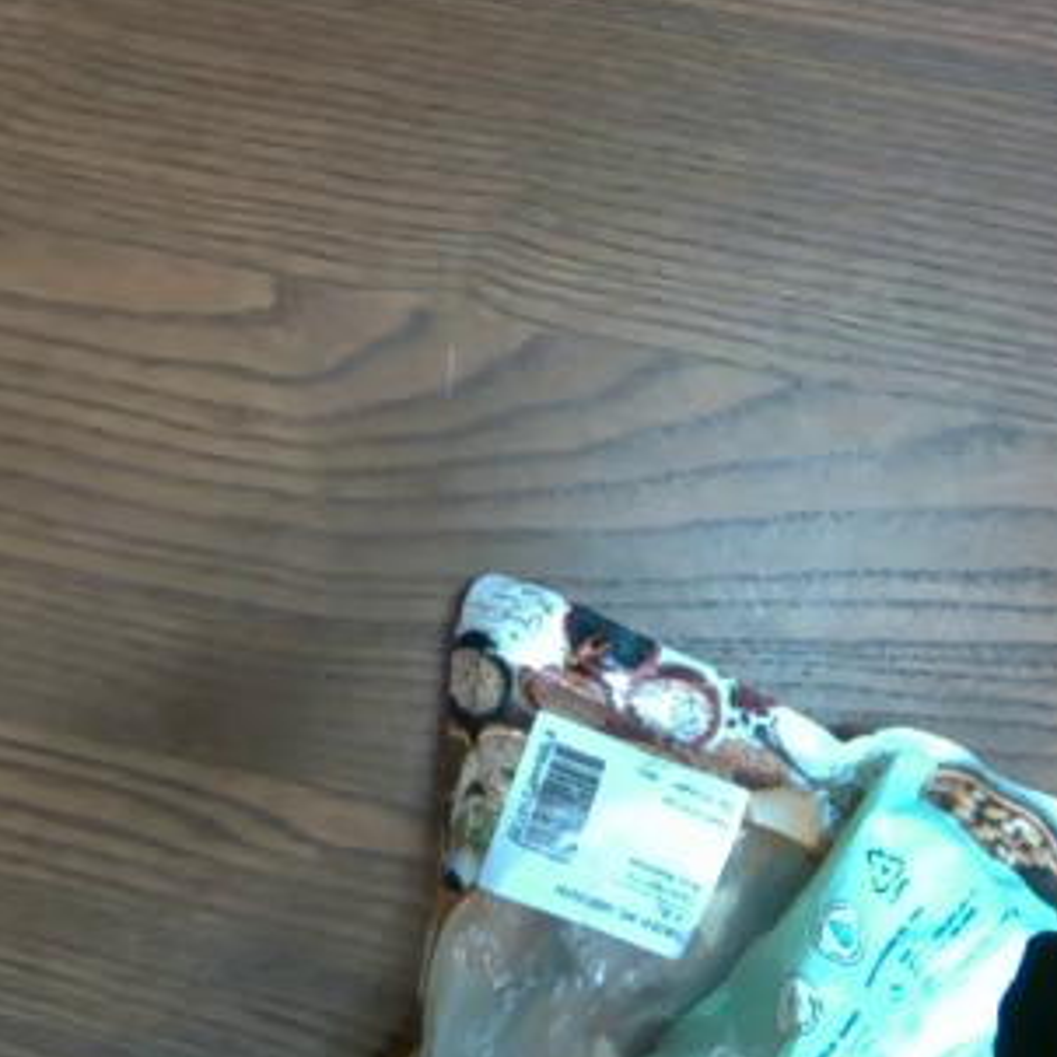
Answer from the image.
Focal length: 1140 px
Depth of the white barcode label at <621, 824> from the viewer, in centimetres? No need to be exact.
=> It's 24 centimetres away.
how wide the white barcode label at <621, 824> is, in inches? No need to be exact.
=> Maybe 2 inches.
